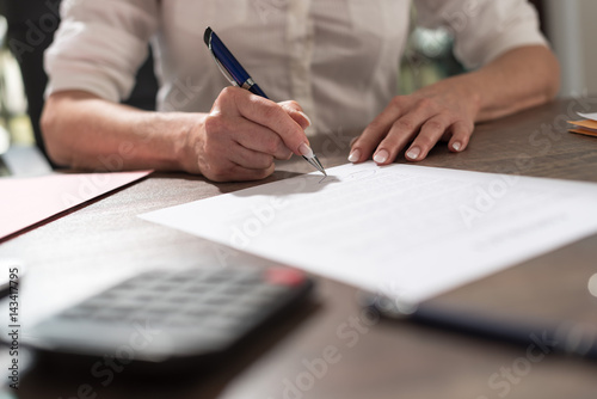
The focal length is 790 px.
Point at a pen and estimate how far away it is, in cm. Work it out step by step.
Location: (240, 77)
Edge pixels: (204, 34), (325, 175)
Apparent size = √((325 - 204)² + (175 - 34)²) = 186 px
Real size ≈ 12.8 cm
Depth = focal length · real size / apparent size = 790 · 12.8 / 186 = 54.4 cm
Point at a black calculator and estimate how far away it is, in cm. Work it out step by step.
Location: (168, 318)
Edge pixels: (30, 347), (312, 287)
Apparent size = √((312 - 30)² + (347 - 287)²) = 288 px
Real size ≈ 12.6 cm
Depth = focal length · real size / apparent size = 790 · 12.6 / 288 = 34.6 cm
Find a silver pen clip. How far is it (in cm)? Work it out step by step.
Location: (222, 67)
Edge pixels: (209, 40), (237, 86)
Apparent size = √((237 - 209)² + (86 - 40)²) = 54 px
Real size ≈ 3.8 cm
Depth = focal length · real size / apparent size = 790 · 3.8 / 54 = 55.6 cm
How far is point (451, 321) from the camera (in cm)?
33.3
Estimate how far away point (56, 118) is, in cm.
67.9
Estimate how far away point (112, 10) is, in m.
0.742
